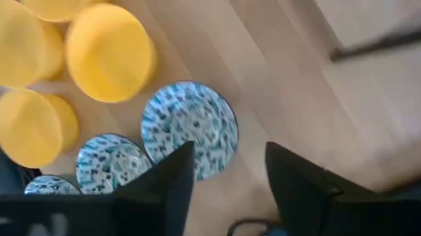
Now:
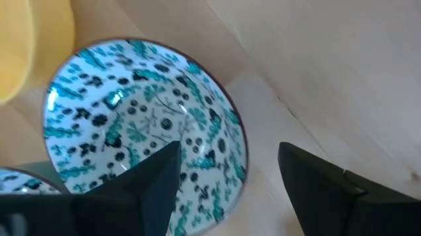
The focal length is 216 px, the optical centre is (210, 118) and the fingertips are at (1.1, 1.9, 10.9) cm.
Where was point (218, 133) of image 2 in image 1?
[224, 131]
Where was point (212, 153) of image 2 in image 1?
[219, 143]
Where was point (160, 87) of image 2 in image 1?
[198, 105]
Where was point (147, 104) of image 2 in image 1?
[187, 112]
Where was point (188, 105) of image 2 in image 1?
[210, 115]
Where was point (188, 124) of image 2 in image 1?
[208, 125]
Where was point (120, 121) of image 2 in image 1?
[171, 119]
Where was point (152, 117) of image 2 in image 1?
[189, 119]
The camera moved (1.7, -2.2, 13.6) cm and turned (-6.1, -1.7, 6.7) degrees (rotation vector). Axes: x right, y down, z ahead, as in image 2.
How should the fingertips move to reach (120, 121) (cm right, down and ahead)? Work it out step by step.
Same point in image 1: (171, 119)
Lens distortion: small
Corrected for the turn = (171, 119) rotated by (6.1, 1.7, -6.7) degrees = (176, 100)
Parallax in x = 176 - 120 = 56 px
Pixels from centre = 176 - 210 = -34 px
Depth = (focal length * move right - pixels from centre * move ahead) / parallax = (216 * 1.7 - (-34) * 13.6) / 56 = (367.2 - (-462.4)) / 56 = 829.6 / 56 = 14.8 cm
Right of the camera = (x - centre x) * depth / focal length = (120 - 210) * 14.8 / 216 = -6.2 cm
Down from the camera = (y - centre y) * depth / focal length = (121 - 118) * 14.8 / 216 = 0.2 cm
Offset = (right, down, depth) - fingertips = (-6.2, 0.2, 14.8) - (1.1, 1.9, 10.9) = (-7.3, -1.7, 3.9) cm
Is that point where the fingertips would close? no
